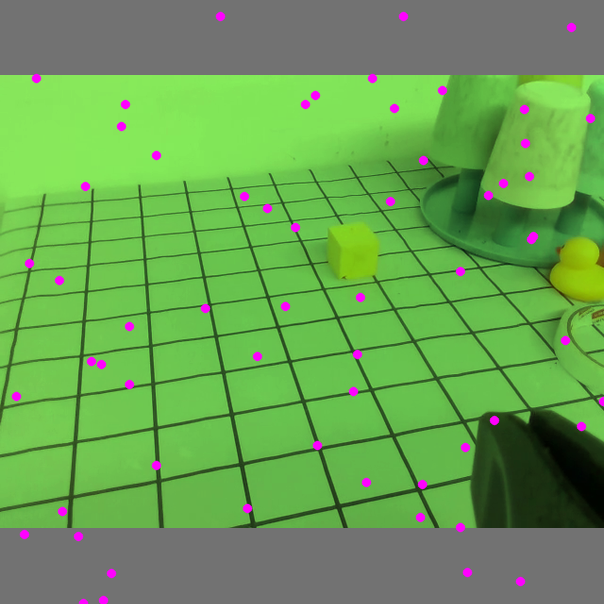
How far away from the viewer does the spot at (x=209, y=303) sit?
From the viewpoint of this photo, the spot at (x=209, y=303) is 18.3 inches away.
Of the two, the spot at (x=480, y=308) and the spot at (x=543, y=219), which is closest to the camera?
In the depth comparison of the spot at (x=480, y=308) and the spot at (x=543, y=219), the closer one is the spot at (x=480, y=308).
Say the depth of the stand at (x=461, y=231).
The depth of the stand at (x=461, y=231) is 22.1 inches.
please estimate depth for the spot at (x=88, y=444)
From where the picture was taken, the spot at (x=88, y=444) is about 13.8 inches away.
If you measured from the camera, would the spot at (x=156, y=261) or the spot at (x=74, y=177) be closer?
Of the spot at (x=156, y=261) and the spot at (x=74, y=177), the one in front from the camera's view is the spot at (x=156, y=261).
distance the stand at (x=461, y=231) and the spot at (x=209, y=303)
Straight-line distance, the stand at (x=461, y=231) to the spot at (x=209, y=303): 10.2 inches.
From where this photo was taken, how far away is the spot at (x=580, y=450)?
The camera depth at the spot at (x=580, y=450) is 3.8 inches.
